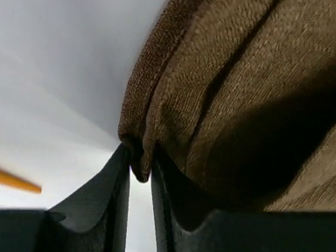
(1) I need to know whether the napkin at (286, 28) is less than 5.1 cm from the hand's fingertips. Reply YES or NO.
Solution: NO.
